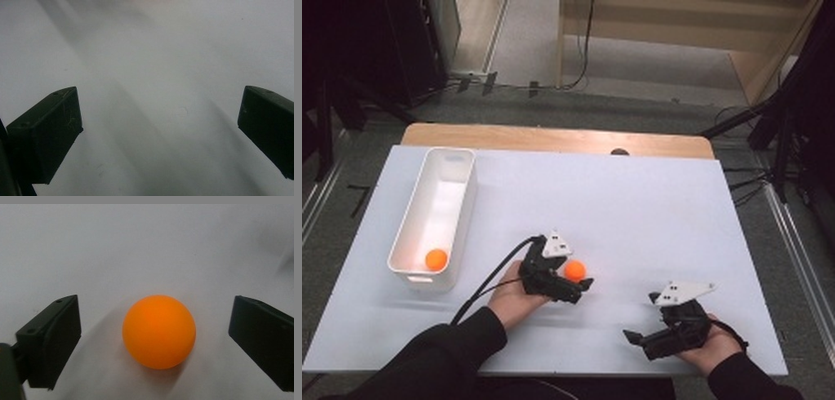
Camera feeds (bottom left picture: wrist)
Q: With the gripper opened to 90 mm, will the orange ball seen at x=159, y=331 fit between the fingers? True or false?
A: True.
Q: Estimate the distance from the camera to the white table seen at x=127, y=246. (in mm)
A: 162 mm.
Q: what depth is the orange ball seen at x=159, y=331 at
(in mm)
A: 83 mm.
